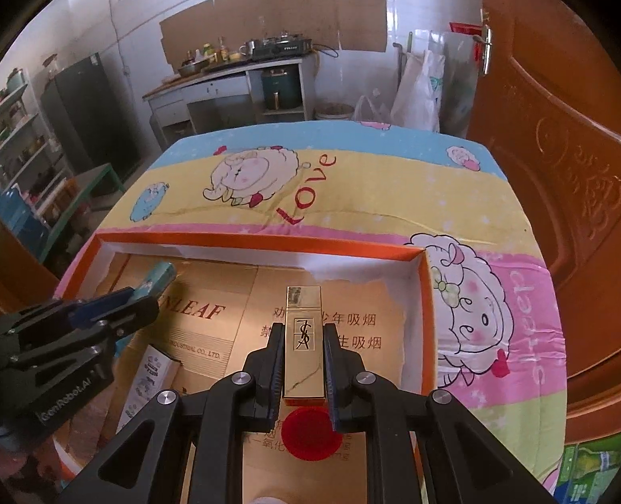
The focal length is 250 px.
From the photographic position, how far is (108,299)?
0.413 ft

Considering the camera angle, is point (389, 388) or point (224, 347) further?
point (224, 347)

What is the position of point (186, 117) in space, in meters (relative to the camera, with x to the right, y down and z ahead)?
(-0.865, -0.973, 1.404)

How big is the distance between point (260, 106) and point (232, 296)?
159.1 cm

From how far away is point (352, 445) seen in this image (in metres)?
0.10

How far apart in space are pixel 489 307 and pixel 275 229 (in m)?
0.18

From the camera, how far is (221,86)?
120.3 cm

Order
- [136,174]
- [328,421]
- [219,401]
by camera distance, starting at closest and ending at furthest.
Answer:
[219,401] < [328,421] < [136,174]

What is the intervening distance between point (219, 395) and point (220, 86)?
1659mm

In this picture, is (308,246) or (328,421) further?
(308,246)

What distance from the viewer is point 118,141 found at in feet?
5.74

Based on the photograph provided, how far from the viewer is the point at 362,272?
15.5cm

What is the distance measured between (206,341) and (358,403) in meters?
0.11

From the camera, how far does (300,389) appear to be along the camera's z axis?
0.09 metres

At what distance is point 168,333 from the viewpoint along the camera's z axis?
5.73 inches

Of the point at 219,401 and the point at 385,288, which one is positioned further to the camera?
the point at 385,288

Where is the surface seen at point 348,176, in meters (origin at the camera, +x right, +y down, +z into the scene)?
(0.038, -0.076, 0.239)

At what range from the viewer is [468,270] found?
0.16 metres

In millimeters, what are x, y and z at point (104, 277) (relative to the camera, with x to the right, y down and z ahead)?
(-211, 22, 186)

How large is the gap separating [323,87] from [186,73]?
998 mm

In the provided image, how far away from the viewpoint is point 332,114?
5.020ft

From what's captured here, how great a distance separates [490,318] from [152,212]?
34.4 cm

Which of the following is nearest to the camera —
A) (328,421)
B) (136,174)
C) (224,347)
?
(328,421)
